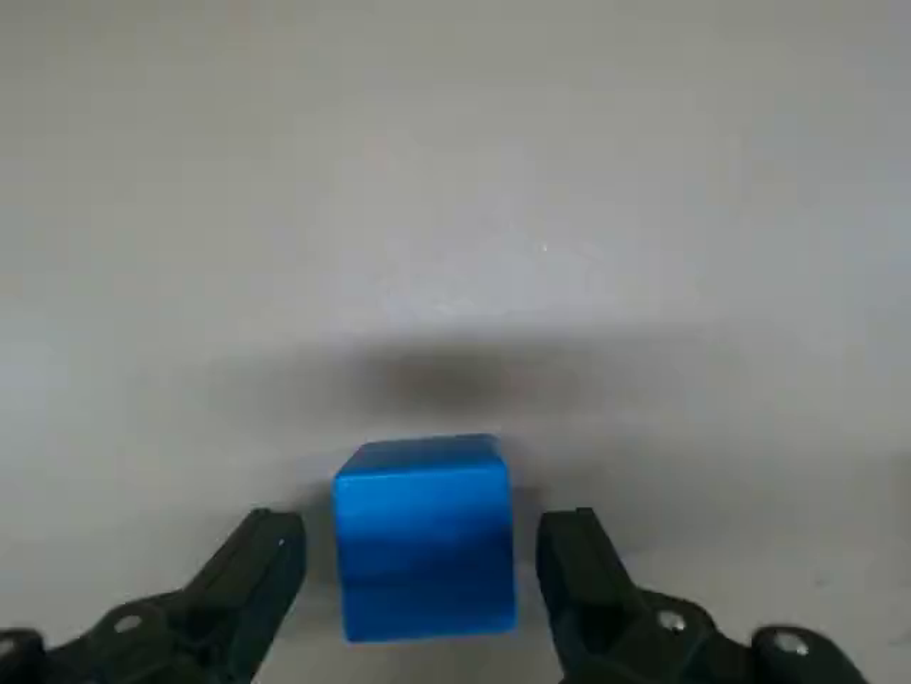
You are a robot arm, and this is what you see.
(1) Width across the blue block seen at (422, 505), please. Reply in plain English.
Solution: About 48 mm.
